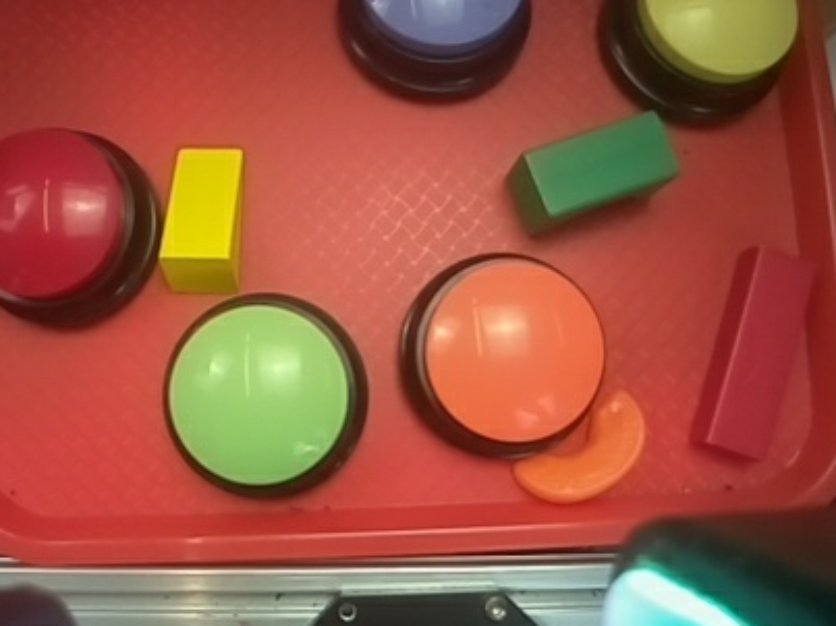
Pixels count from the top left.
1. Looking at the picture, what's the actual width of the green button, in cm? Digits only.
8.0
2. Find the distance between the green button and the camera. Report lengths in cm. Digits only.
26.7
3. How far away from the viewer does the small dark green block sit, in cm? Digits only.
27.5
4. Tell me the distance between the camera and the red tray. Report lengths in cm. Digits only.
29.5
